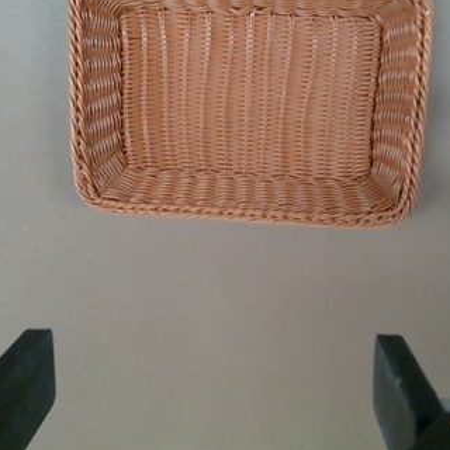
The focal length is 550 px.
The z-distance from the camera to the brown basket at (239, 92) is 587 mm.
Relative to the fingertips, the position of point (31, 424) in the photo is lower.
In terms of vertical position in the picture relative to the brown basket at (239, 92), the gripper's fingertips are further down.
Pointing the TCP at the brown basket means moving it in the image up.
